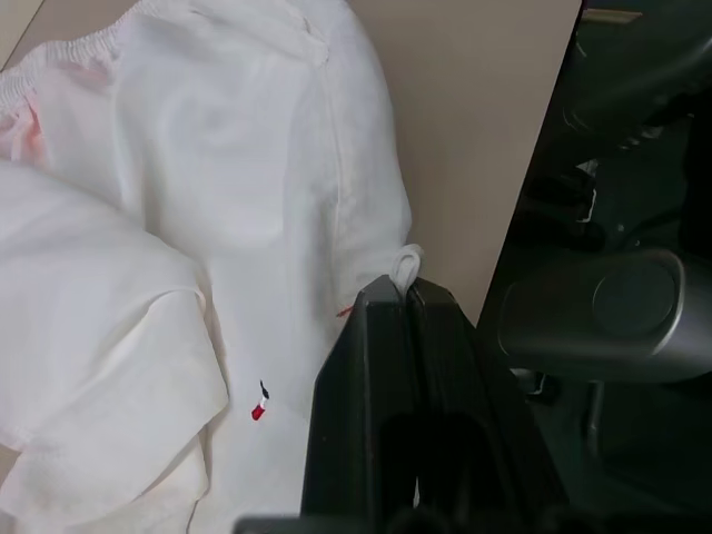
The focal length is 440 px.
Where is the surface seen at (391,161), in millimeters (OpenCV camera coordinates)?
(9, -27, 110)

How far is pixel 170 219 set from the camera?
0.653ft

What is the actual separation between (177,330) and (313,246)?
0.281 ft

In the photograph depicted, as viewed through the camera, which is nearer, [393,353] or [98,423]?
[393,353]

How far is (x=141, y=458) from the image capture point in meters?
0.162

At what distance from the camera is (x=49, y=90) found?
0.235 m

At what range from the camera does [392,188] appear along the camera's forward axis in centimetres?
10.8

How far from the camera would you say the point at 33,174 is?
0.693 feet

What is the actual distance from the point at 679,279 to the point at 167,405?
0.300 meters

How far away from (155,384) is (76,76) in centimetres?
18.3

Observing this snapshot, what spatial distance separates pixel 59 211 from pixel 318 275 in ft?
0.508

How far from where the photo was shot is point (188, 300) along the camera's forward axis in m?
0.169

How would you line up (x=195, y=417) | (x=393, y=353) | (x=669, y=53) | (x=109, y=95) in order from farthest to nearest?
(x=669, y=53)
(x=109, y=95)
(x=195, y=417)
(x=393, y=353)

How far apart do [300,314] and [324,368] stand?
0.040m

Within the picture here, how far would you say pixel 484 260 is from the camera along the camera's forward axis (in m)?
0.172

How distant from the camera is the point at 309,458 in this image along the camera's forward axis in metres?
0.058

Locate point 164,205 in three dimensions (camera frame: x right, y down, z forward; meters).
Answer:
(-0.089, -0.029, 0.202)

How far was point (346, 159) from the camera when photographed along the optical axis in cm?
11.0

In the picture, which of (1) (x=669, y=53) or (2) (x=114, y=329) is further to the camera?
(1) (x=669, y=53)

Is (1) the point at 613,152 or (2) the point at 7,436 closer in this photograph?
(2) the point at 7,436

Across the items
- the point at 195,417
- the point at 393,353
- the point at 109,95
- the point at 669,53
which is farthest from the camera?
the point at 669,53

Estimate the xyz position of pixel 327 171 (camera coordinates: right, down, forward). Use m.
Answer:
(-0.008, -0.025, 0.114)

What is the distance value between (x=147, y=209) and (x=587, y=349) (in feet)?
1.012
